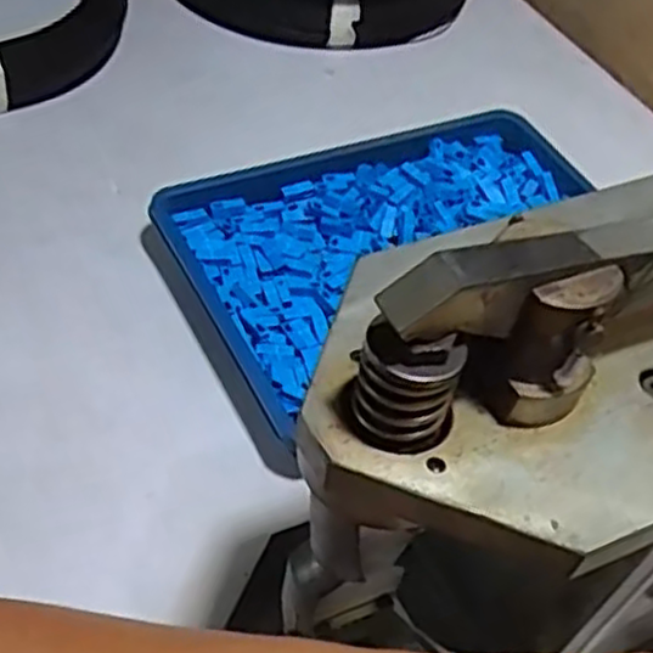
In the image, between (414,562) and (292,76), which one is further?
(292,76)

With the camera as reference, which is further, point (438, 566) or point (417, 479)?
point (438, 566)

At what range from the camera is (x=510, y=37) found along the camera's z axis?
2.856 feet

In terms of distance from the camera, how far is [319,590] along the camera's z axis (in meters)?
0.336

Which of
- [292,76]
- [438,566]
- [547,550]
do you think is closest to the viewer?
[547,550]

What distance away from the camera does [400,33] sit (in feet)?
2.827

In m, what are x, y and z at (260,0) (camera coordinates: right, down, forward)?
(-0.061, -0.284, 0.819)

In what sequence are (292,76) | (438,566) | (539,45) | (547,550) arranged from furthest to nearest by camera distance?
(539,45) > (292,76) > (438,566) > (547,550)

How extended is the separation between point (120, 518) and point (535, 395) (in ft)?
0.939

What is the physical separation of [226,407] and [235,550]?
98mm

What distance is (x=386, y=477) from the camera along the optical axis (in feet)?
0.866

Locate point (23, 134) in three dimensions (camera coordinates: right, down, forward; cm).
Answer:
(-23.7, -14.9, 69.2)

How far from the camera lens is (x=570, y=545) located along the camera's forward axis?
0.256 metres

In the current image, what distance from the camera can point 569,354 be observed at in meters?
0.268

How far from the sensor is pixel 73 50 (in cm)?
73.0

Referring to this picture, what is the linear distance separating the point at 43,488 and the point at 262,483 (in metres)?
0.128

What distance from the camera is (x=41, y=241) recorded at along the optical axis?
0.621m

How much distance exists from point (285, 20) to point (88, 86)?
20.0 centimetres

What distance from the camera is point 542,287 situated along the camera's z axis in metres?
0.257

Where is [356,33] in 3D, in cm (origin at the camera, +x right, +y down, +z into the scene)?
(2.5, -25.9, 83.7)

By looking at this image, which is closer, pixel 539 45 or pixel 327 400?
pixel 327 400

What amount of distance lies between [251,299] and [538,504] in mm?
355

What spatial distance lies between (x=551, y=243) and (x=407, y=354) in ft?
0.174
